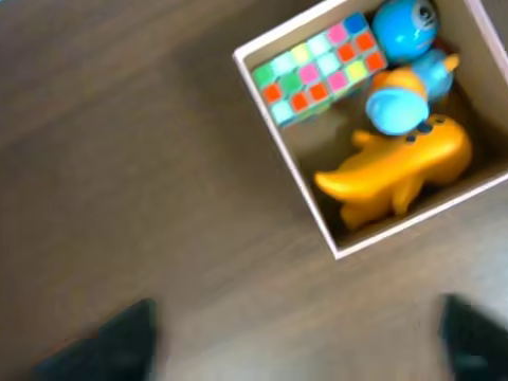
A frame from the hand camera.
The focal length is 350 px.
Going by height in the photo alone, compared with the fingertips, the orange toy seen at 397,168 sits higher.
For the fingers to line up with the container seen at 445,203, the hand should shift 11 cm right.
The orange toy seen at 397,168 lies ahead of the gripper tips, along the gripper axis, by 21 cm.
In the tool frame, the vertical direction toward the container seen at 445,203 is down.
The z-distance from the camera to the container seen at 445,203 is 27 cm.
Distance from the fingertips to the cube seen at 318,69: 26 cm.
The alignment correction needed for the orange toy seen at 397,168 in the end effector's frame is 9 cm right and 5 cm down.
